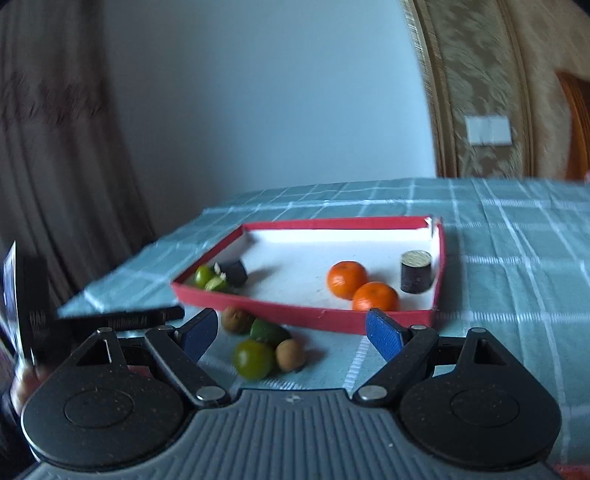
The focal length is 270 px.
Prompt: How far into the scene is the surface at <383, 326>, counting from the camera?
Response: 11.0 cm or so.

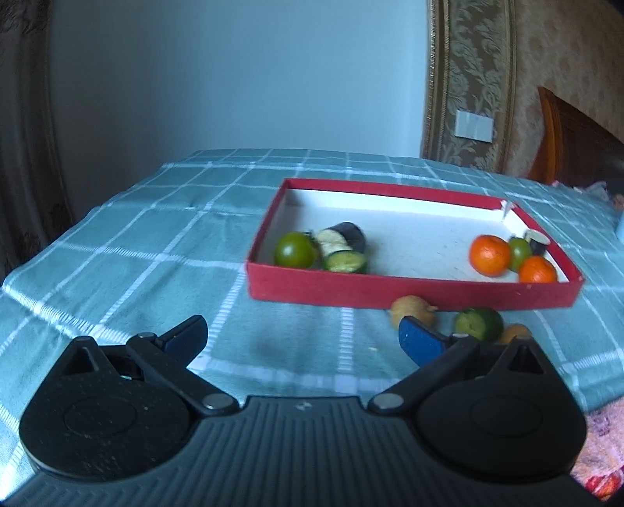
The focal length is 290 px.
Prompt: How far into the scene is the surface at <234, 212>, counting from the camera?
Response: 34.9 cm or so.

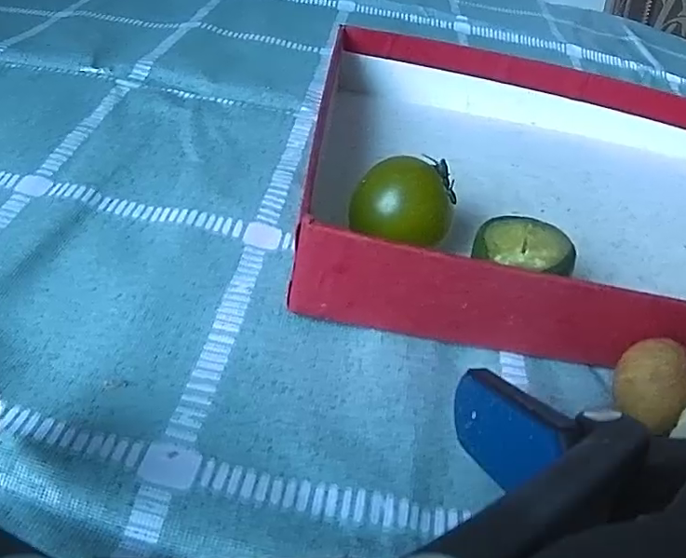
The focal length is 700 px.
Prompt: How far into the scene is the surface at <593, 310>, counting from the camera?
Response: 19.5 cm or so.

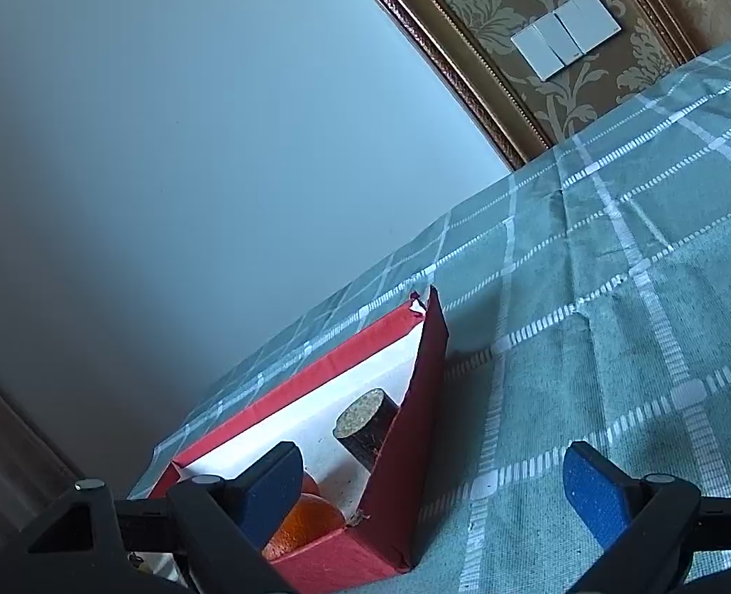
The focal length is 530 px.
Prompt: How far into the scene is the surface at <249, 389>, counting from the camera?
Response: 65.4 cm or so.

